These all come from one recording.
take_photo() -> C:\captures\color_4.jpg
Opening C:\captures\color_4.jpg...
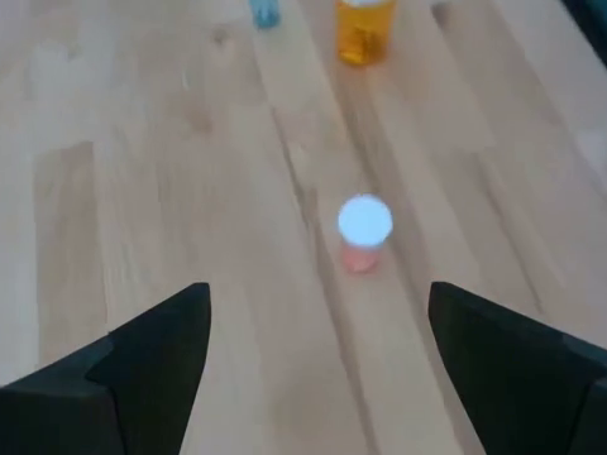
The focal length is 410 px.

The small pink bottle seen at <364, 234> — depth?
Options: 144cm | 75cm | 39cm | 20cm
20cm

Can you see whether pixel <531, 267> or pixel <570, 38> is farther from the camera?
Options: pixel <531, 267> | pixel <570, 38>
pixel <570, 38>

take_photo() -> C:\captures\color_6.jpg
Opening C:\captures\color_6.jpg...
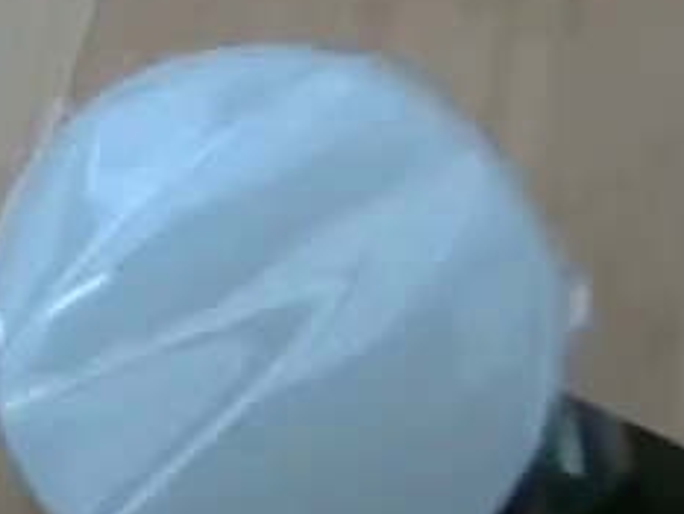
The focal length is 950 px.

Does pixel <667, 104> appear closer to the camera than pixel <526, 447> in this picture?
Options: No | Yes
No

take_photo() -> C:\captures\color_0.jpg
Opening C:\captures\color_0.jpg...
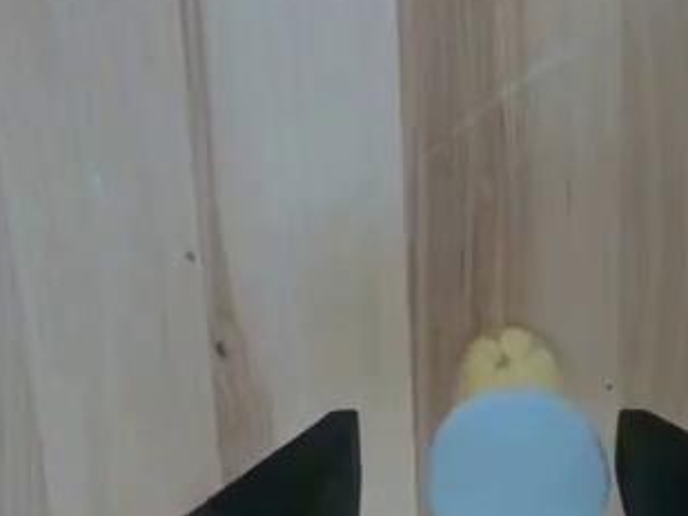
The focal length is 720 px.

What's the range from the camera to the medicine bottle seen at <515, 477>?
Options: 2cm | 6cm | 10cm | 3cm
10cm

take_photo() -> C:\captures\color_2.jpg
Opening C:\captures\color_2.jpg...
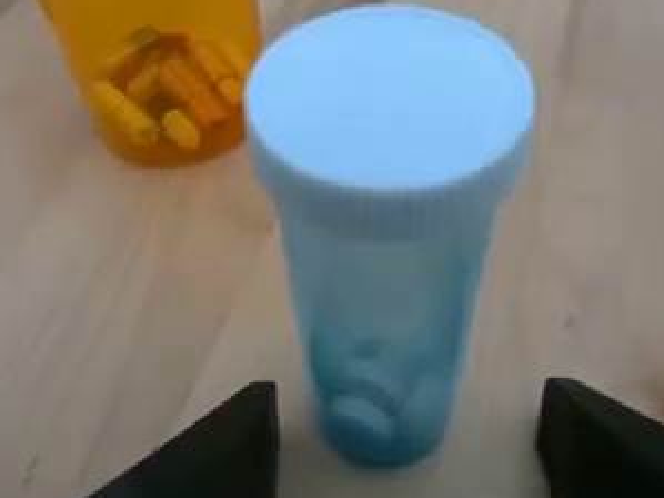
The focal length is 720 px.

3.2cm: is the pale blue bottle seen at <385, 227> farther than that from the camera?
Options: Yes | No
Yes

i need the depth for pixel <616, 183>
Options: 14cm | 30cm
14cm

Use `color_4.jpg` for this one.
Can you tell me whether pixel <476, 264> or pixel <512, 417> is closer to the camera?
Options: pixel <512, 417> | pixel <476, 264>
pixel <512, 417>

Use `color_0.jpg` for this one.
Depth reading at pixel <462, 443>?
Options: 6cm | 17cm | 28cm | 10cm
10cm

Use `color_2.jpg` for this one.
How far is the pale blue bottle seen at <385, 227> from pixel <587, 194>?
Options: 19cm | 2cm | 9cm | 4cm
9cm

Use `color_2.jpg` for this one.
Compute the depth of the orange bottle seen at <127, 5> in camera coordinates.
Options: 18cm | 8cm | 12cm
12cm

